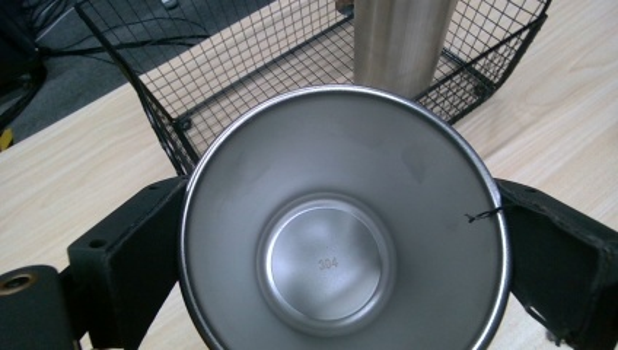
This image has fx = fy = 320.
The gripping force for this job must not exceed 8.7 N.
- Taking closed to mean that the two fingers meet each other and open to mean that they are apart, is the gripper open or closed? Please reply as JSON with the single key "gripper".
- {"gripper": "open"}
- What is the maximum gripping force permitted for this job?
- The maximum gripping force permitted is 8.7 N.
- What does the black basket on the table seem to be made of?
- Wire mesh, apparently metal
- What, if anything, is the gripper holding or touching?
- A round, silver-grey metal cup
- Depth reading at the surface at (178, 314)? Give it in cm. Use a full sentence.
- The camera is separated from the surface at (178, 314) by 28.7 centimeters.
